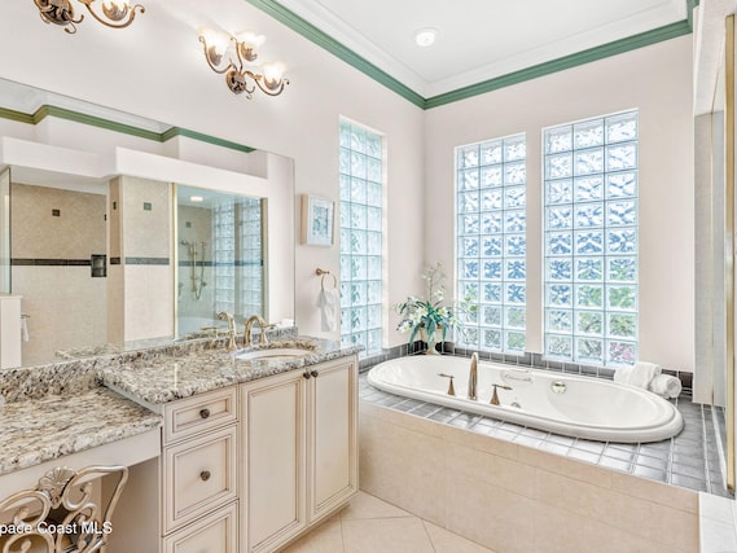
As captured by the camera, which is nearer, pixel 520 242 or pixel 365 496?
pixel 365 496

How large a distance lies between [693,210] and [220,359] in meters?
2.78

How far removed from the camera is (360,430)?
93.3 inches

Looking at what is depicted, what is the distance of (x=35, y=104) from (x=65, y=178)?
285mm

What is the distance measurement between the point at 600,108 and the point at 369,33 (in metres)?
1.64

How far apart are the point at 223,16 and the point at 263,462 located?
2181 mm

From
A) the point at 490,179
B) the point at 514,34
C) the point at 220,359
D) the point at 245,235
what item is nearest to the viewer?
the point at 220,359

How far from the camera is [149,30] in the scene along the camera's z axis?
1.80 meters

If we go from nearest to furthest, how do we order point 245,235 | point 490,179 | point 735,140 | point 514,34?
point 735,140, point 245,235, point 514,34, point 490,179

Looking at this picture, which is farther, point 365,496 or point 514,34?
point 514,34

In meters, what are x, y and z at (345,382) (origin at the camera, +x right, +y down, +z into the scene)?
(-0.12, 0.53, 2.04)

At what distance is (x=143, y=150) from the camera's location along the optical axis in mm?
1778

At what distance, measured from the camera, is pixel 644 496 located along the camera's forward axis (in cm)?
158

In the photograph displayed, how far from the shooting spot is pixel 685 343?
2.58 m

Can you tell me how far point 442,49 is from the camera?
2.95 m

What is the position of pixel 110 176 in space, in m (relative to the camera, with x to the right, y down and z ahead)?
(-1.08, -0.42, 1.65)

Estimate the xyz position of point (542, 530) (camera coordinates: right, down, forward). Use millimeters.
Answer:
(737, 1082, 1766)

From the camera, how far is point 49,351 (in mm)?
1482

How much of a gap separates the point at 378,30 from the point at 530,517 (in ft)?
9.56

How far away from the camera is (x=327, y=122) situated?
2.72 m

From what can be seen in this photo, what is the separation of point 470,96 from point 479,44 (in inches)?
19.0

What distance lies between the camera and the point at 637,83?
269cm

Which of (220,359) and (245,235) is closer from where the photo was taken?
(220,359)
